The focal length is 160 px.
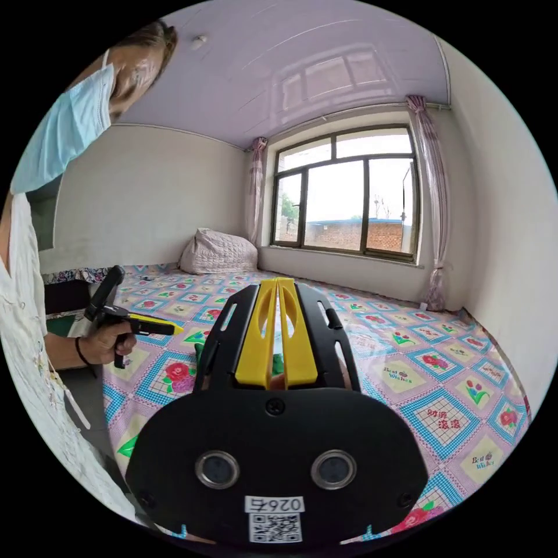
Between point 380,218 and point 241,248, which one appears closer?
point 380,218

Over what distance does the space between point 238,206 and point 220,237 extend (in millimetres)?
814

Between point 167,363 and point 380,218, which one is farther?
point 380,218

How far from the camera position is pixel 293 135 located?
1794mm

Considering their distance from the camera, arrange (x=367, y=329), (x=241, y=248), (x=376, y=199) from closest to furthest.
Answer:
1. (x=367, y=329)
2. (x=376, y=199)
3. (x=241, y=248)

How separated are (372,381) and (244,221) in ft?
8.646

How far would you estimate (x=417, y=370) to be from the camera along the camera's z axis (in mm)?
462

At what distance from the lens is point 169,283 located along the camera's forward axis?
139.2 centimetres

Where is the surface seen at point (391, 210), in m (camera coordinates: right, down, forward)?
(1.220, -0.800, 1.475)

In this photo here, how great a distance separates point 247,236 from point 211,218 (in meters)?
0.624

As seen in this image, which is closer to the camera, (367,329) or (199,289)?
(367,329)

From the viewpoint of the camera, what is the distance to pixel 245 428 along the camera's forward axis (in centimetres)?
3.8

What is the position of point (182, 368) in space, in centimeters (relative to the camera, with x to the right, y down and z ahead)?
(-33.5, 28.8, 44.6)

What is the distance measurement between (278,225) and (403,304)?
2013 mm

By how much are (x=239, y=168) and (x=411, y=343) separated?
3.132 meters

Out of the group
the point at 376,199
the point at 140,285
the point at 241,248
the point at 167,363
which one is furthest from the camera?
the point at 241,248

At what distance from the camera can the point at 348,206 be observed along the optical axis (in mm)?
1770

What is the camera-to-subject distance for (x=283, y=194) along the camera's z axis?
2.327 meters

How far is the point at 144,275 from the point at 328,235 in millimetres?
2351

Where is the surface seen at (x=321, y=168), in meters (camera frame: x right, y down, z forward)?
(0.538, -1.565, 1.887)

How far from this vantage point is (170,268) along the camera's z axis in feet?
6.444

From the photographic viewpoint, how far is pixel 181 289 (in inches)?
48.78

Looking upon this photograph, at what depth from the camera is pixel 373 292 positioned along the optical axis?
1538 millimetres
